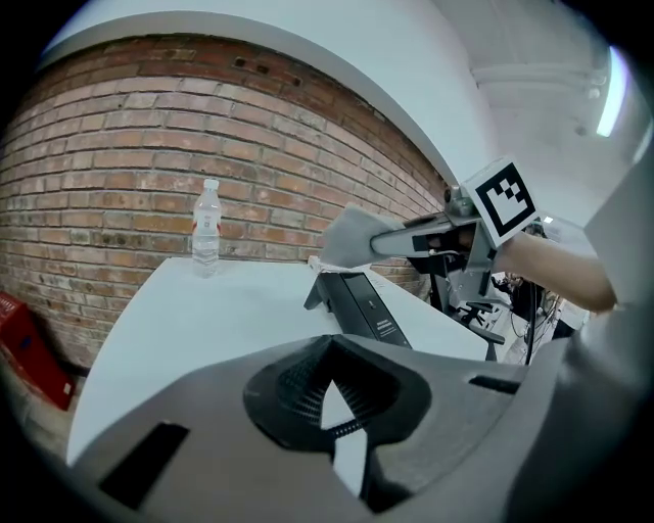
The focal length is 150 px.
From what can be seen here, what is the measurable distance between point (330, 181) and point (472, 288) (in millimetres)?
531

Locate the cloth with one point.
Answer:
(351, 235)

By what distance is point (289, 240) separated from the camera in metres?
0.534

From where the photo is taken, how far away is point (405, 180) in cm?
72.4

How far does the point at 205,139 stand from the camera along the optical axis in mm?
289

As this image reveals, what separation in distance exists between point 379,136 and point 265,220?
602 mm

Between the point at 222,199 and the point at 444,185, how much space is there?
1.381 meters

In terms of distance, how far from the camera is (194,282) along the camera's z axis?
0.289 metres

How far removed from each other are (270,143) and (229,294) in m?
0.439

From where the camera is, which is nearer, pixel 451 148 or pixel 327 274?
pixel 327 274

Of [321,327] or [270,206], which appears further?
[270,206]

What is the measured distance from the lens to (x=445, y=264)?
180mm

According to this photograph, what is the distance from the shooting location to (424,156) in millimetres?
737

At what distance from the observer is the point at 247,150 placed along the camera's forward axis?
0.361 m

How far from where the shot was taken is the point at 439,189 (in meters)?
0.941

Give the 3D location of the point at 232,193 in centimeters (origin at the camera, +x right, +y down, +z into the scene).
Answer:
(-28.2, -19.7, 38.7)

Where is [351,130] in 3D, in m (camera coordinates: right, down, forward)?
(0.084, -0.502, 0.484)

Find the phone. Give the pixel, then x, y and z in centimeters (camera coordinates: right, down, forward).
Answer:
[359,307], at (5.2, 8.1, 25.6)

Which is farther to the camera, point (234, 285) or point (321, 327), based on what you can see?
point (234, 285)
